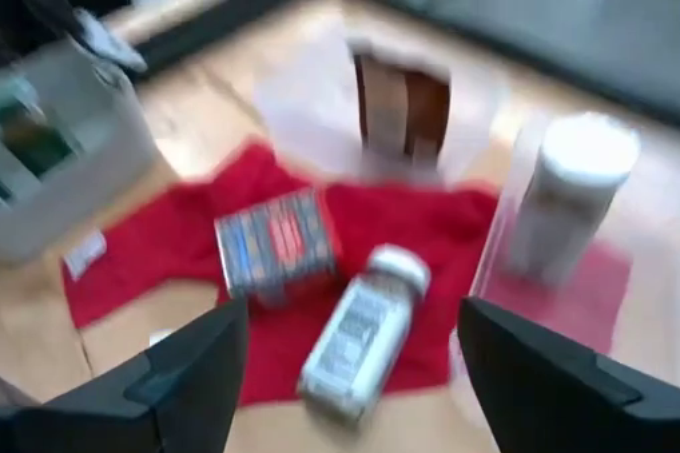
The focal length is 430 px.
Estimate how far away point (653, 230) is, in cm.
31.8
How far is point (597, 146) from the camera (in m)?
0.224
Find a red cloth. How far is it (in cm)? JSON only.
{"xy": [162, 242], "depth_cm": 36.0}
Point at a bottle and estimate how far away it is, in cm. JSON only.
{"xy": [349, 365], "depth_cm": 24.8}
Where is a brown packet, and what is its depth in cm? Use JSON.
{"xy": [402, 86], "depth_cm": 29.2}
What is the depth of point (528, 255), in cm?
27.9
